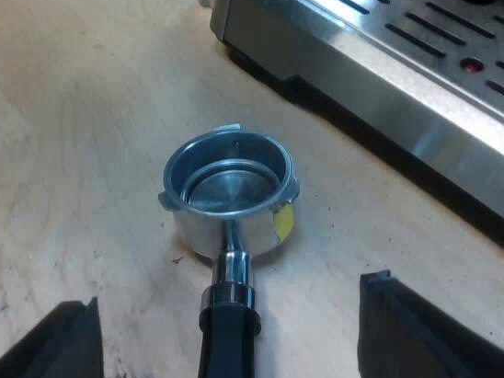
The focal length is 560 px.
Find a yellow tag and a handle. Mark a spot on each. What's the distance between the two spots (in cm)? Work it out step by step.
Yellow tag: pixel (284, 215), depth ≈ 24.6 cm
Handle: pixel (231, 326), depth ≈ 22.1 cm
Difference across the image ≈ 4.9 cm
Depth difference = 24.6 - 22.1 = 2.5 cm
Straight-line distance = √(difference across the image² + depth difference²) = √(4.9² + 2.5²) = 5.5 cm
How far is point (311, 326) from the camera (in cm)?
24.7
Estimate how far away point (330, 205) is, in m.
0.29
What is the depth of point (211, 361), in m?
0.21
